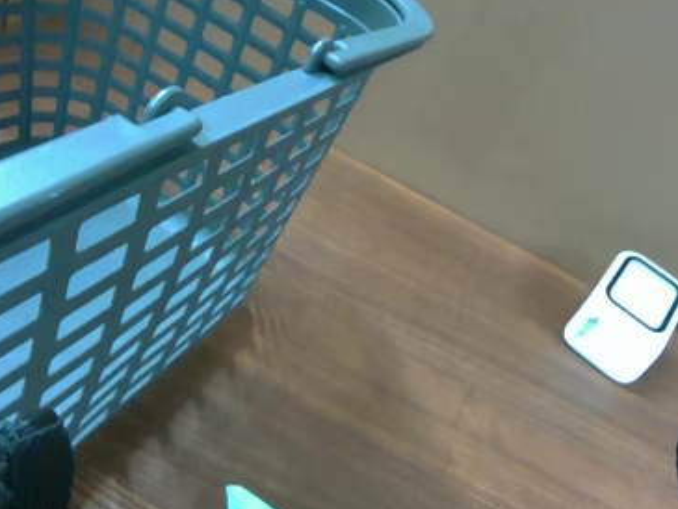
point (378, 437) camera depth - 465 mm.
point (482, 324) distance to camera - 612 mm.
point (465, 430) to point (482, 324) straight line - 140 mm.
